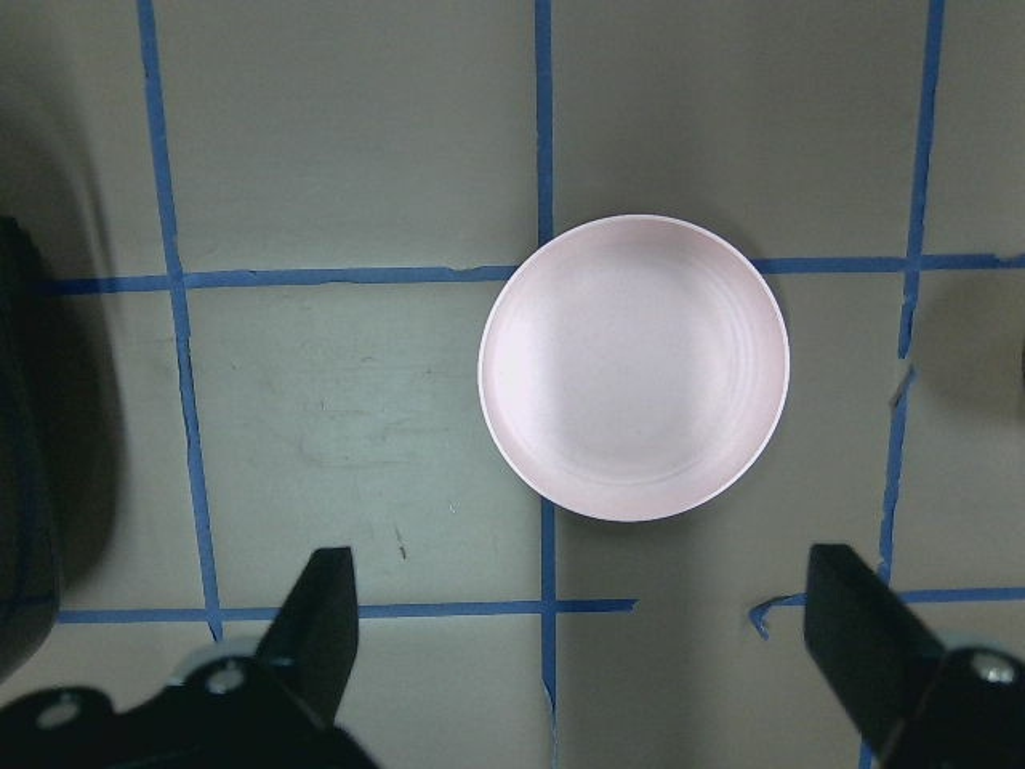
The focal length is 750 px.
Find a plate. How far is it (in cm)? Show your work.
Location: (635, 359)
Endpoints: (523, 478), (744, 257)
Apparent size = √((744 - 523)² + (478 - 257)²) = 313 px
Actual size ≈ 19.4 cm
Distance from the camera = focal length · actual size / apparent size = 750 · 19.4 / 313 = 46.5 cm
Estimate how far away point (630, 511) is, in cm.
49.1
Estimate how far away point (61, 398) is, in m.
0.49
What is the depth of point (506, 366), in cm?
48.2
